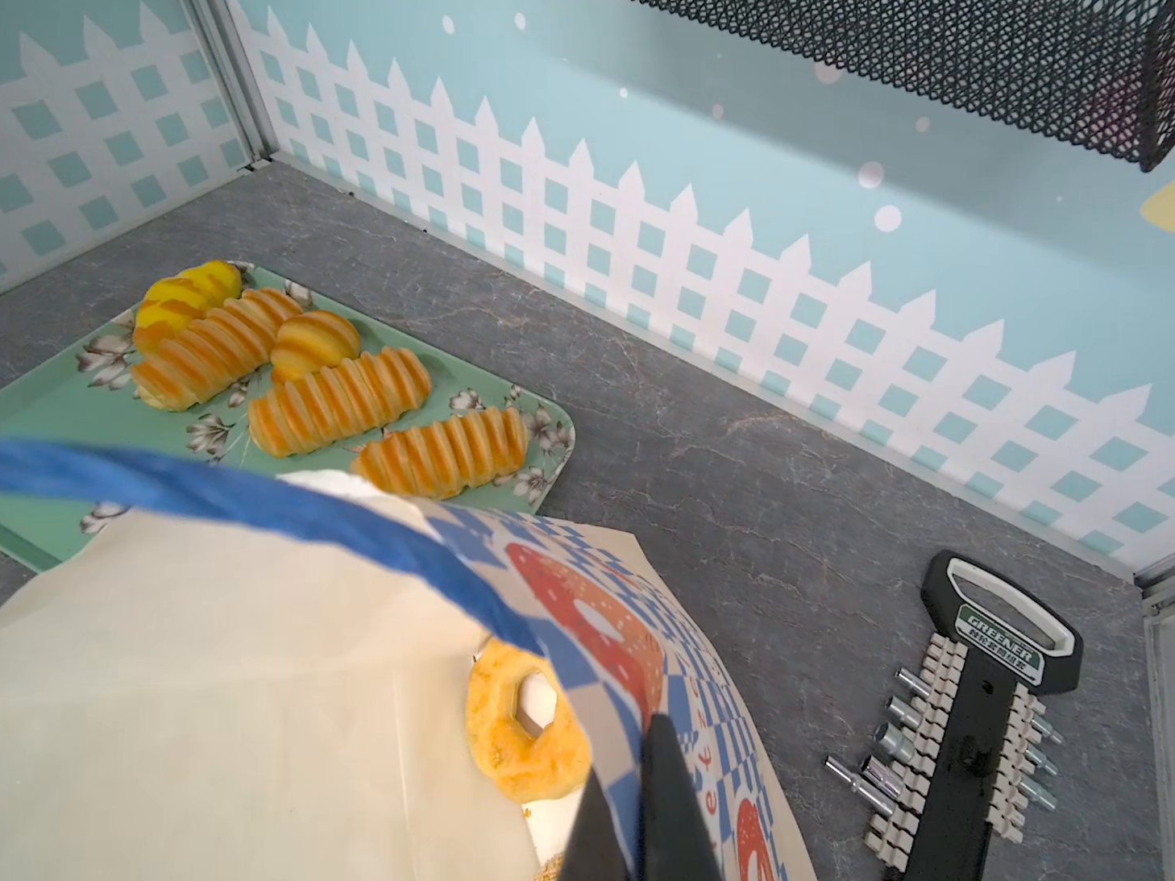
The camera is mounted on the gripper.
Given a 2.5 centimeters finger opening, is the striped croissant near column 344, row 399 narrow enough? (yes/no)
no

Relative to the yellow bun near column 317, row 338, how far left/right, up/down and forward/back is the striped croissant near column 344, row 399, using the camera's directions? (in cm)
3.9 centimeters right / 5.4 centimeters down / 2.7 centimeters back

